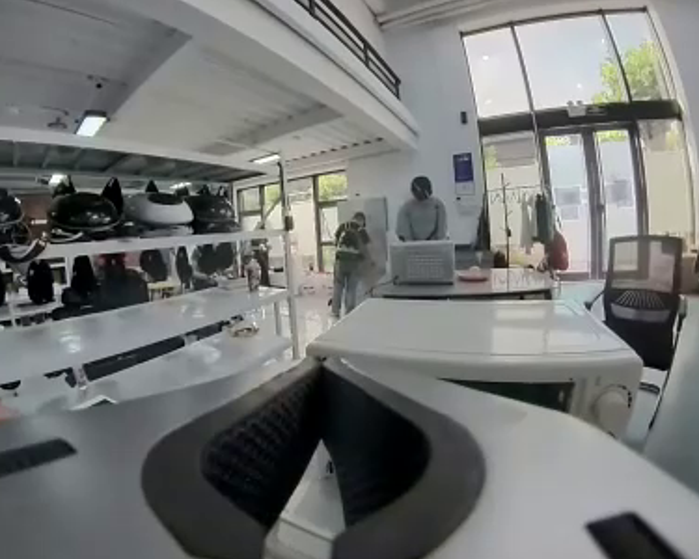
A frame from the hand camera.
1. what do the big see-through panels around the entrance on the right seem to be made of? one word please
glass
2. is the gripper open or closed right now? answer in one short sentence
the gripper looks closed, with its fingertips together.
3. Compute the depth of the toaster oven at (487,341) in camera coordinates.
0.36 m
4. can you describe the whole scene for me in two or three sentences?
it's a bright indoor space with a high ceiling, tall windows and an upper level with a railing. a white boxy appliance with a knob sits in front, with white shelves holding dark and white rounded items on the left. two people are standing further back, near a table and a rack of hanging clothes.
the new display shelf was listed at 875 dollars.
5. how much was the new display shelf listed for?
875 dollars
